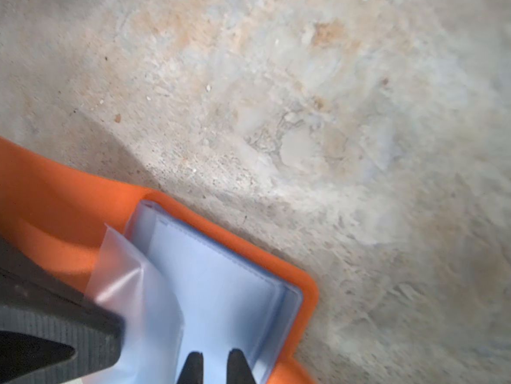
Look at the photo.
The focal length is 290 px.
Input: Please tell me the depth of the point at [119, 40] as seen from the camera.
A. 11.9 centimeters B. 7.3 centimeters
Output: A
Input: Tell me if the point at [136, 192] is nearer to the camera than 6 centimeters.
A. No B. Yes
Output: A
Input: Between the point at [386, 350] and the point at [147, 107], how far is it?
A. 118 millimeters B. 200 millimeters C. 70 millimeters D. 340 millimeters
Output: A
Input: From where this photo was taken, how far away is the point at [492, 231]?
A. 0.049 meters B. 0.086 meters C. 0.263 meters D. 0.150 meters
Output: B
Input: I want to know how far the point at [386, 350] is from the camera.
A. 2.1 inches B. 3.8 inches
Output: B
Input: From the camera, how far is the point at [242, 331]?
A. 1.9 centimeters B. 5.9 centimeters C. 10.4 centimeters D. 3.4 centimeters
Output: C
